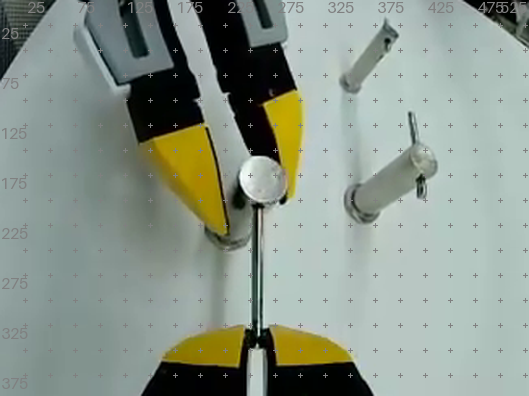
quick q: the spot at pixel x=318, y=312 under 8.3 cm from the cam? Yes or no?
no
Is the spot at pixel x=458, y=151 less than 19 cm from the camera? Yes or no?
no
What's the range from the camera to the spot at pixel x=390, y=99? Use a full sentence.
From where the picture was taken, the spot at pixel x=390, y=99 is about 26.8 cm away.
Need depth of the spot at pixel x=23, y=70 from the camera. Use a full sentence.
The camera is separated from the spot at pixel x=23, y=70 by 17.7 cm.
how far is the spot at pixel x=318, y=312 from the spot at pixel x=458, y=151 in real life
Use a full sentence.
The 3D distance between the spot at pixel x=458, y=151 and the spot at pixel x=318, y=312 comes to 20.1 cm.
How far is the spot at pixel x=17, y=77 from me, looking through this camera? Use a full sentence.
In camera coordinates, the spot at pixel x=17, y=77 has a depth of 17.4 cm.
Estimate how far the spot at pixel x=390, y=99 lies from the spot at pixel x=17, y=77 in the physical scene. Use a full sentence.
A straight line from the spot at pixel x=17, y=77 to the spot at pixel x=390, y=99 would be 28.6 cm long.
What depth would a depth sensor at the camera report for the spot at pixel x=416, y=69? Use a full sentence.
The estimated depth of the spot at pixel x=416, y=69 from the camera is 30.3 cm.
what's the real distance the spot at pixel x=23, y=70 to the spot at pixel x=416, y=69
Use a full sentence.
The direct distance between the spot at pixel x=23, y=70 and the spot at pixel x=416, y=69 works out to 34.1 cm.
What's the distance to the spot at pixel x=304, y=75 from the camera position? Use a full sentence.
The spot at pixel x=304, y=75 has a depth from the camera of 24.6 cm.
